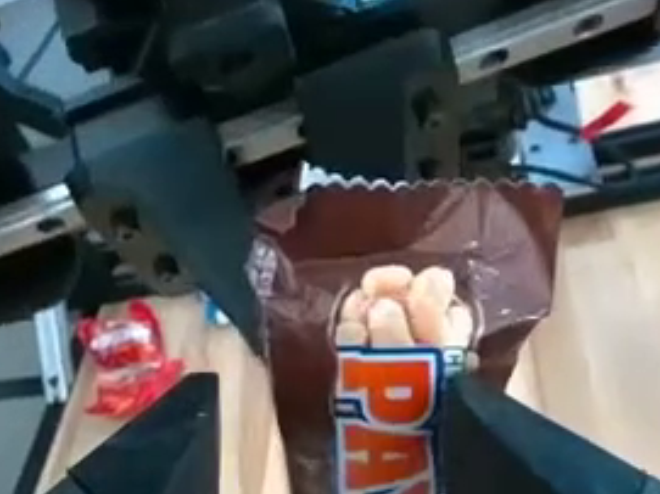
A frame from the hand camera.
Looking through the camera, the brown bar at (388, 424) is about 11.3 cm away.
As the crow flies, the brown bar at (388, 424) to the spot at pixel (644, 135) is 59.4 cm.
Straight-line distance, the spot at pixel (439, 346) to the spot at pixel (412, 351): 0.4 cm.
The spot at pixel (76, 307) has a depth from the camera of 70.4 cm.
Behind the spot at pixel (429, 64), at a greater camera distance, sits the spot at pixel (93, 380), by 50.2 cm.
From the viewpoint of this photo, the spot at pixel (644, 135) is 64.5 cm away.
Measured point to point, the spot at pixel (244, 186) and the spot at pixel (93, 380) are 52.3 cm apart.
